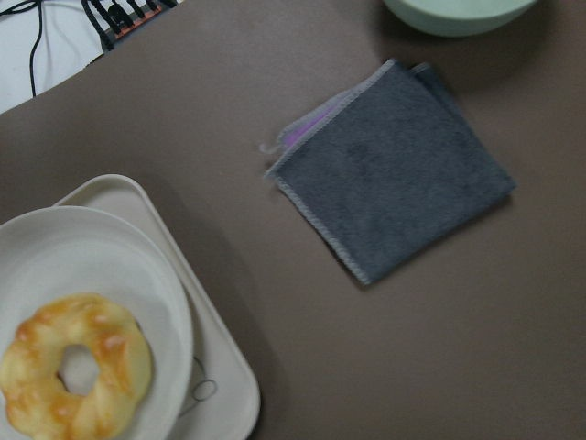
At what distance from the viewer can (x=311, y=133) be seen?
306 millimetres

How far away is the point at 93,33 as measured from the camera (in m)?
0.483

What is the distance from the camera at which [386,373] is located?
28.5cm

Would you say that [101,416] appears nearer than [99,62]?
Yes

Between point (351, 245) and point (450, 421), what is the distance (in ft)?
0.429

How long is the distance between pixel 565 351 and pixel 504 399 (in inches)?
1.96

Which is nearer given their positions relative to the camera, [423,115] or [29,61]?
[423,115]

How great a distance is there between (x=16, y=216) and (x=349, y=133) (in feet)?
0.909

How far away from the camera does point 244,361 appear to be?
0.941ft

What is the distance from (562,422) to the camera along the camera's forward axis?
0.266 metres

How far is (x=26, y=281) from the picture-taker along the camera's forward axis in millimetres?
326

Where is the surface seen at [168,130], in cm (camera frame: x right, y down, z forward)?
(-10.0, -7.1, 33.9)

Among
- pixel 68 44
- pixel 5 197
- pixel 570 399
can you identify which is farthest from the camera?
pixel 68 44

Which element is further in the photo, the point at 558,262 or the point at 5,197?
the point at 5,197

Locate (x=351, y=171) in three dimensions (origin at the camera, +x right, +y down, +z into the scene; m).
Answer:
(0.041, -0.033, 0.302)

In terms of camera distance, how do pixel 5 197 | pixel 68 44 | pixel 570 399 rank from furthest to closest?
pixel 68 44 > pixel 5 197 > pixel 570 399

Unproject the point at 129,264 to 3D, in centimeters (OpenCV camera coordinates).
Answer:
(-12.3, 3.4, 31.6)

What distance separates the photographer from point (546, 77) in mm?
304

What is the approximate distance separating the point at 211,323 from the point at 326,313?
0.082 metres

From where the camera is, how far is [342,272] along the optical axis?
0.987 feet

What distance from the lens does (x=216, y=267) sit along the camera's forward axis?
0.314 m

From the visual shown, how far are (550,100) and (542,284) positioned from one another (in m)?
0.131

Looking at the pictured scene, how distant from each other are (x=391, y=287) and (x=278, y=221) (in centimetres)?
9.3
